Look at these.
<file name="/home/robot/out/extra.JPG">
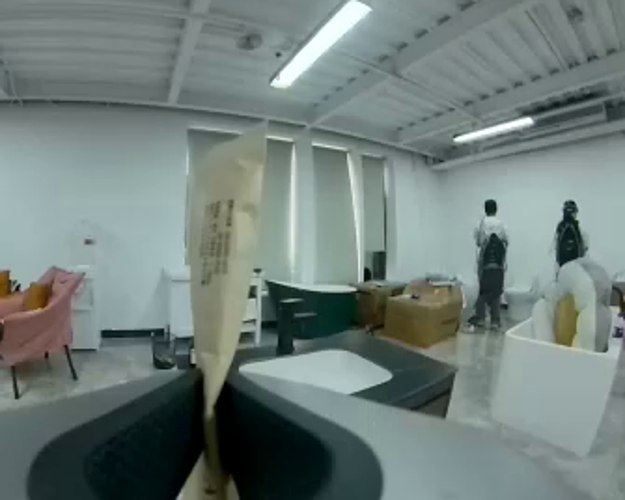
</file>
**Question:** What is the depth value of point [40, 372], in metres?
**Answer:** Around 1.48 m.

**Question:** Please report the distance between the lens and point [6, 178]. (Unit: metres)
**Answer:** About 1.72 m.

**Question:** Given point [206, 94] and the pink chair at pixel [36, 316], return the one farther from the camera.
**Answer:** My answer is point [206, 94].

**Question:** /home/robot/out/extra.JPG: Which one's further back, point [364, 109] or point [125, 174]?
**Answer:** My answer is point [364, 109].

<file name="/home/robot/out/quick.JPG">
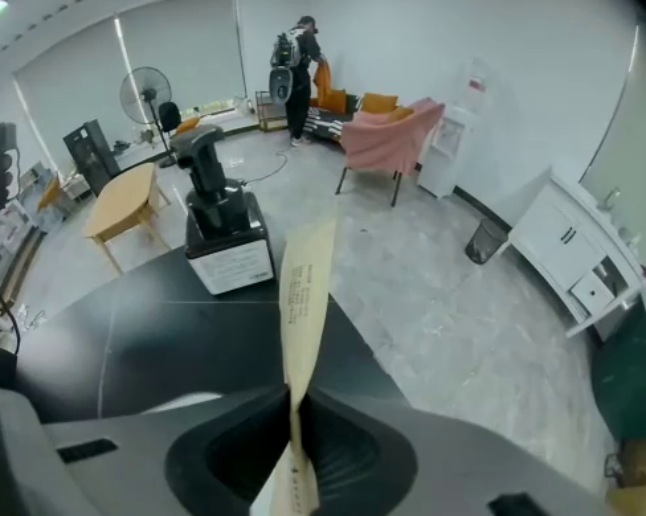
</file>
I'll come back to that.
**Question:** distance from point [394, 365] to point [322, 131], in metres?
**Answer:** Roughly 2.81 m in a straight line.

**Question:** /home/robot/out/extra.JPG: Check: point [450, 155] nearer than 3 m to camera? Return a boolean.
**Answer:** false

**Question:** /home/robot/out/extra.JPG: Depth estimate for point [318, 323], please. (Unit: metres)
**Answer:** Point [318, 323] sits about 3.40 m away.

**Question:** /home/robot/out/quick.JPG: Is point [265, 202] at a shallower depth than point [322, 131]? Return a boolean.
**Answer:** true

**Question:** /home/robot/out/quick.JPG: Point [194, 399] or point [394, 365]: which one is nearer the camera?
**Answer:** Going with point [194, 399].

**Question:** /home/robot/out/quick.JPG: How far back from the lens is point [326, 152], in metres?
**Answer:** Roughly 2.52 m.

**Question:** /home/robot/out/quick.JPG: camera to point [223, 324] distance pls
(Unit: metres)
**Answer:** Looks like 0.16 m.

